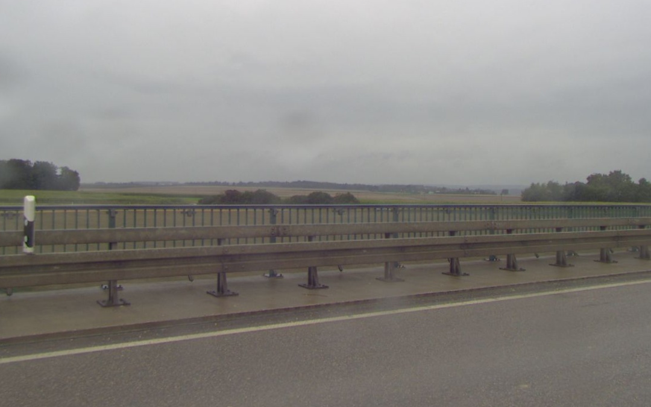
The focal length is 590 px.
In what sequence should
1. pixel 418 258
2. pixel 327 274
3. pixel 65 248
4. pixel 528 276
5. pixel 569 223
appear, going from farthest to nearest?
1. pixel 569 223
2. pixel 418 258
3. pixel 528 276
4. pixel 327 274
5. pixel 65 248

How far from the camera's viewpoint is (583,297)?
7.82 metres

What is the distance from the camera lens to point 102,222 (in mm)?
7115

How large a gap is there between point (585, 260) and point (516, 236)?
67.3 inches

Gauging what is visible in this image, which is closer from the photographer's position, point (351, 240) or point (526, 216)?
point (351, 240)

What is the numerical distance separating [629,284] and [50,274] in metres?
7.70

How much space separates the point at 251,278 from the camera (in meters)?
7.88

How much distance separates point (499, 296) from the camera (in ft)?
25.0

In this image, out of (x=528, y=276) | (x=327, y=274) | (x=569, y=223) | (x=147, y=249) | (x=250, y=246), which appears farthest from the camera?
(x=569, y=223)

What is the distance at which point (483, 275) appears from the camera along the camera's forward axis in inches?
347

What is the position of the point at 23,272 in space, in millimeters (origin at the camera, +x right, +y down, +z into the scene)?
(-2998, 663, 5701)

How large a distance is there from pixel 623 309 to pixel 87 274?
19.6ft

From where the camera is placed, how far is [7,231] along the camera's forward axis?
229 inches

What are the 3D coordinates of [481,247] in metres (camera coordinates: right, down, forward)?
(2.38, 0.65, 9.42)

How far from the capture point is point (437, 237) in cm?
896

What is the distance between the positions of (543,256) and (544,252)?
53cm

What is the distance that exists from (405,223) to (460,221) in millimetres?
1093

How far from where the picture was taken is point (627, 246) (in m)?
13.3

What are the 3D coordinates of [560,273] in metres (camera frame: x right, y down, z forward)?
(3.62, 1.03, 9.56)

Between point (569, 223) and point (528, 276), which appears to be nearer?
point (528, 276)

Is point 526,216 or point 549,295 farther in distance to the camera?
point 526,216

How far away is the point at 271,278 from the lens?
794 cm

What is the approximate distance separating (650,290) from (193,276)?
6112 millimetres
